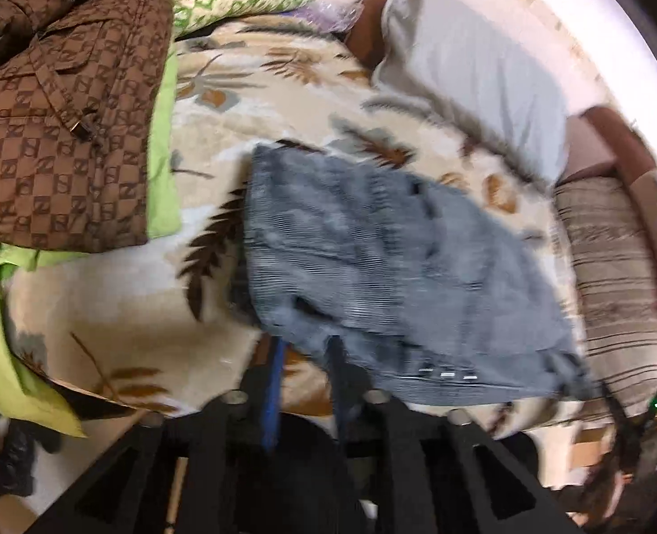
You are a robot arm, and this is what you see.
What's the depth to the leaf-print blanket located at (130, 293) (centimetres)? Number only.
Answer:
15.8
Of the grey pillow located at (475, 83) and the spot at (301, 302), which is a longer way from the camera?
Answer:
grey pillow located at (475, 83)
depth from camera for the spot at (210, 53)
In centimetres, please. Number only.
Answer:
28.3
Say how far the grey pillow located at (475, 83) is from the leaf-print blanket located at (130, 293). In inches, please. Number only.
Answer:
26.9
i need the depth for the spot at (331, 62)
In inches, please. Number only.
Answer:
17.1
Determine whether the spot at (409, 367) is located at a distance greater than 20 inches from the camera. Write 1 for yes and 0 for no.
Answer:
0
